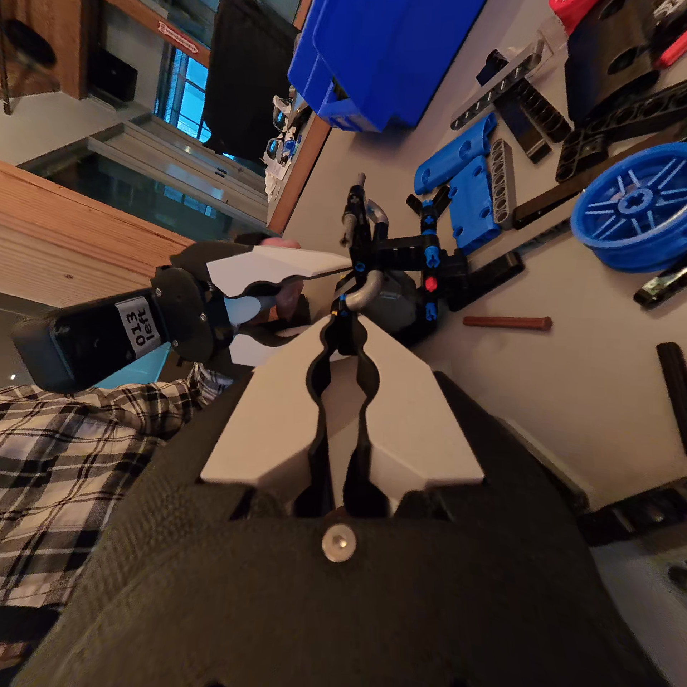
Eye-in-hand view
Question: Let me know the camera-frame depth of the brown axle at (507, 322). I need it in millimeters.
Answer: 124

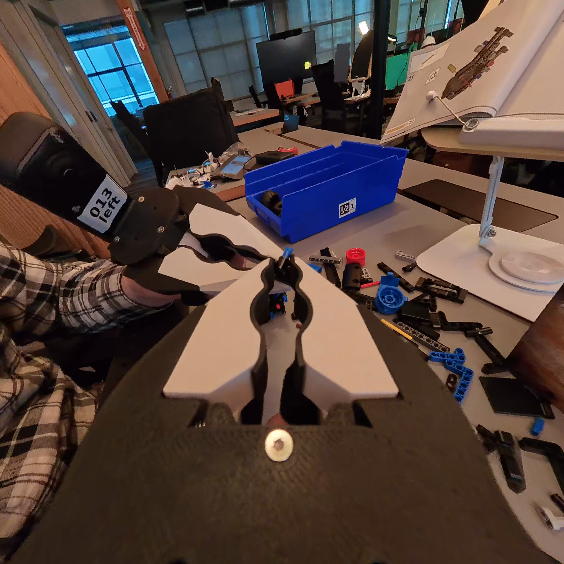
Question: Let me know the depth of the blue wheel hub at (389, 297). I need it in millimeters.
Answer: 299

